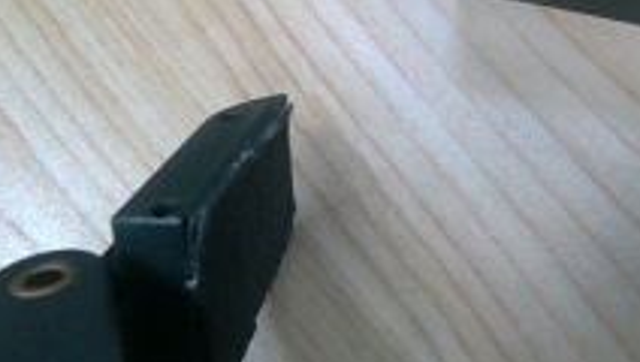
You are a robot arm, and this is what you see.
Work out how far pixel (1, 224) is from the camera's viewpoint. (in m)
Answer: It's 0.118 m away.
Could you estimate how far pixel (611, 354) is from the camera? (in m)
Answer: Its depth is about 0.093 m.
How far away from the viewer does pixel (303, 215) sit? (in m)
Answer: 0.110 m, roughly.
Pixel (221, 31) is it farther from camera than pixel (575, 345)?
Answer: Yep
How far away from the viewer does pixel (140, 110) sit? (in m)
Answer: Close to 0.123 m.
